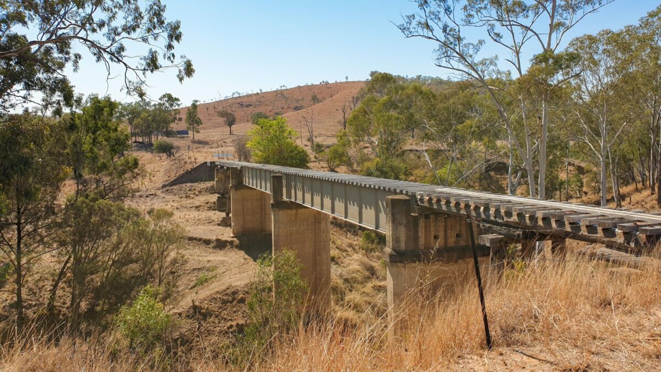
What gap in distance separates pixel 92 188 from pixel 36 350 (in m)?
20.8

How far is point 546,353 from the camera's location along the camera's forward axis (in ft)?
13.8

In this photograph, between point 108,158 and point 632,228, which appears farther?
point 108,158

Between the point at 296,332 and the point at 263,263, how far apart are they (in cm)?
1465

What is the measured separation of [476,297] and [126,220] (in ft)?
66.5

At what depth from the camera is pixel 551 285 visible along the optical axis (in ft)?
17.3

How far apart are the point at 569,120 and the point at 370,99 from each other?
1847 centimetres

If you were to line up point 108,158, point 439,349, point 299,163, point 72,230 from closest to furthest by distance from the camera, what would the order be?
1. point 439,349
2. point 72,230
3. point 108,158
4. point 299,163

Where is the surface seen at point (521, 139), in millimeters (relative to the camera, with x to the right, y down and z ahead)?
(15319, -3758, 34156)

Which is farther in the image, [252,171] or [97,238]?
[252,171]

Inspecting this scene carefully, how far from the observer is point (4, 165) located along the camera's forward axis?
12.7 m

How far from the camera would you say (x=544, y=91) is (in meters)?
21.2

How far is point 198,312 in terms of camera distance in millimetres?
21703

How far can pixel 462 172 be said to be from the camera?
38.7m

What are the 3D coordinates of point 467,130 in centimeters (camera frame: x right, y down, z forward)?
(1138, -456, 3525)

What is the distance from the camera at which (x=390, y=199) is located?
1186 centimetres

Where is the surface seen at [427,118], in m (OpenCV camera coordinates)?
(8.70, -6.10, 38.31)

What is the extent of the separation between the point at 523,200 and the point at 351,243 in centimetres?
2458

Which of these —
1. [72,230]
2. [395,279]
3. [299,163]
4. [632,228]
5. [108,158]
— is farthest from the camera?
[299,163]

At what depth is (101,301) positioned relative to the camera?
813 inches

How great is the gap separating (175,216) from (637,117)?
3858 centimetres

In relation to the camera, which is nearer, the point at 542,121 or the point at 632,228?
the point at 632,228

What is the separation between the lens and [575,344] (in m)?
4.25
